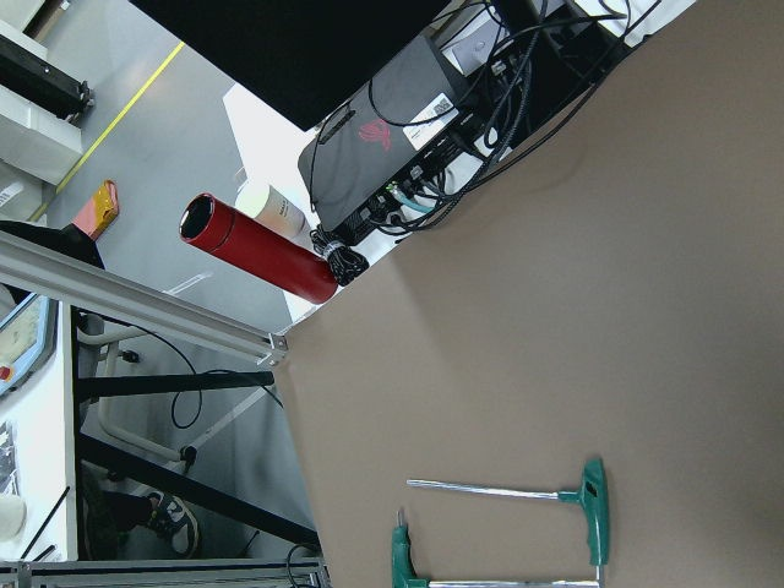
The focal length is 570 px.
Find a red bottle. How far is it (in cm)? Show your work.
Position in the image: (257, 252)
Endpoints: (249, 273), (270, 230)
Size in pixels = sqrt((270 - 249)^2 + (273 - 230)^2) = 48 px
True size: about 6.0 cm
Depth = focal length * true size / size in pixels = 570 * 6.0 / 48 = 71.2 cm
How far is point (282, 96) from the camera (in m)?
0.653
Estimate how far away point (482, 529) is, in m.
0.506
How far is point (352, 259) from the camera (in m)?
0.784
